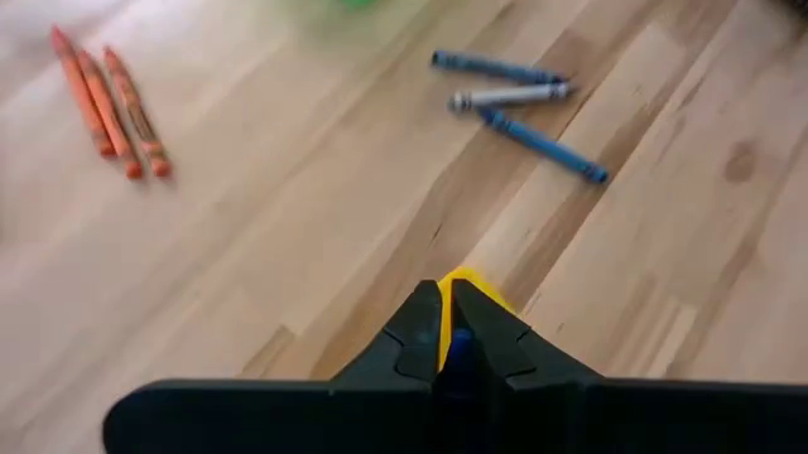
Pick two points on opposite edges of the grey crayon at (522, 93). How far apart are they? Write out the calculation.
True size: about 8.7 cm
Edge pixels: (448, 103), (573, 87)
Size in pixels = sqrt((573 - 448)^2 + (103 - 87)^2) = 126 px
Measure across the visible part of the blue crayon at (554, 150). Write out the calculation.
True size: about 9.5 cm
Edge pixels: (477, 109), (607, 179)
Size in pixels = sqrt((607 - 477)^2 + (179 - 109)^2) = 148 px
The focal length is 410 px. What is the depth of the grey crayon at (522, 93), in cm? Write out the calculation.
Distance = focal length * true size / size in pixels = 410 * 8.7 / 126 = 28.3 cm
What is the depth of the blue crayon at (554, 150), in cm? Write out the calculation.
Distance = focal length * true size / size in pixels = 410 * 9.5 / 148 = 26.3 cm
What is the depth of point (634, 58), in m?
0.289
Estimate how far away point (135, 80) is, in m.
0.247
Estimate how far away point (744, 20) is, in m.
0.308
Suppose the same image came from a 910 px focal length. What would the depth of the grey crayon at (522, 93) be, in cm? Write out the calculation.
Distance = focal length * true size / size in pixels = 910 * 8.7 / 126 = 62.8 cm
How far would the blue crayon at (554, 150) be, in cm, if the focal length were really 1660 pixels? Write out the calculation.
Distance = focal length * true size / size in pixels = 1660 * 9.5 / 148 = 106.6 cm
